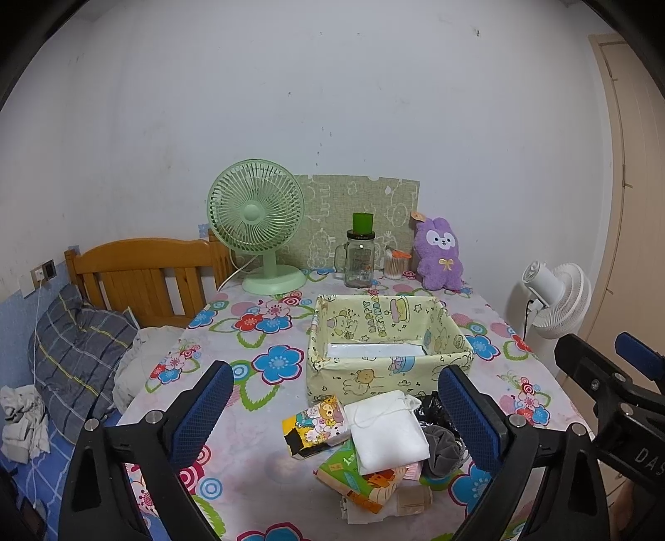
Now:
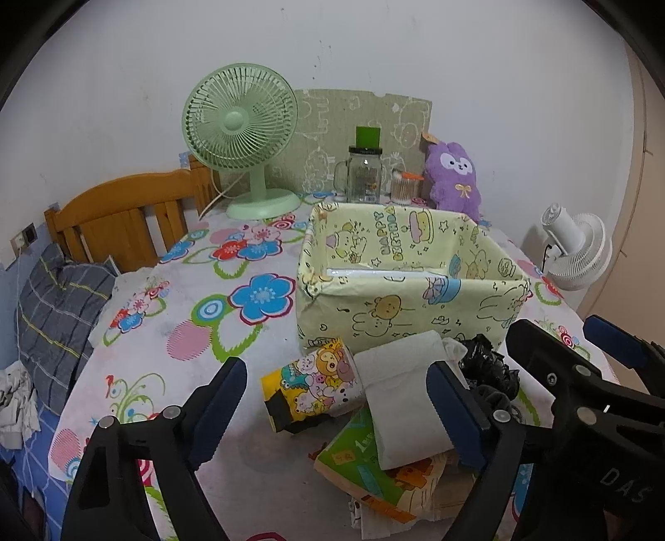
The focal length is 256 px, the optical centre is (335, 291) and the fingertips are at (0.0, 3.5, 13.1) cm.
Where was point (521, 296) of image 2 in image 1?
[466, 363]
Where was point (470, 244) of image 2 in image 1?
[437, 323]
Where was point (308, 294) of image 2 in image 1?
[314, 369]
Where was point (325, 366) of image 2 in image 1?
[325, 413]
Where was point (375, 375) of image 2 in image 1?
[357, 418]
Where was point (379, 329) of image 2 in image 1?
[361, 389]
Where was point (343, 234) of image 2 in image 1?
[340, 318]
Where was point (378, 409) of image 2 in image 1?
[359, 439]
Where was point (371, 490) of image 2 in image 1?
[352, 486]
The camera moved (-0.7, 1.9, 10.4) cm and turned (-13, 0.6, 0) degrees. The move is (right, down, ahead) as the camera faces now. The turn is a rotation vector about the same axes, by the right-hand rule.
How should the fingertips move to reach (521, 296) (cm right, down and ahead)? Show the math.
In image 1: (466, 363)
Lens distortion: too large to triangulate
Estimated depth ≈ 17.7 cm
Right of the camera ≈ 16.0 cm
Down from the camera ≈ 0.5 cm
Offset = (right, down, depth) - fingertips = (16.0, 0.5, 17.7) - (0.0, 3.5, 13.1) = (16.0, -3.0, 4.6) cm
Is that point where the fingertips would close? no
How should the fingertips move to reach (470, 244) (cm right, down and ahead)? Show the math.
In image 1: (437, 323)
Lens distortion: too large to triangulate
Estimated depth ≈ 27.0 cm
Right of the camera ≈ 16.0 cm
Down from the camera ≈ -5.5 cm
Offset = (right, down, depth) - fingertips = (16.0, -5.5, 27.0) - (0.0, 3.5, 13.1) = (16.0, -9.0, 13.9) cm
Is that point where the fingertips would close? no
